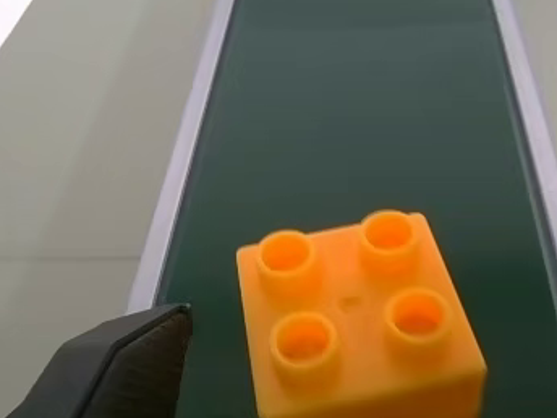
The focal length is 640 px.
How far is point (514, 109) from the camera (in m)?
0.157
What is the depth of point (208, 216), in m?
0.138
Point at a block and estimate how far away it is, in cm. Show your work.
Position in the image: (374, 400)
Endpoints: (251, 361), (466, 320)
Span in pixels = √((466 − 251)² + (361 − 320)²) = 219 px
Real span ≈ 2.8 cm
Distance from the camera = focal length × real span ÷ span in pixels = 640 × 2.8 ÷ 219 = 8.2 cm
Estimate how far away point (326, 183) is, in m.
0.143
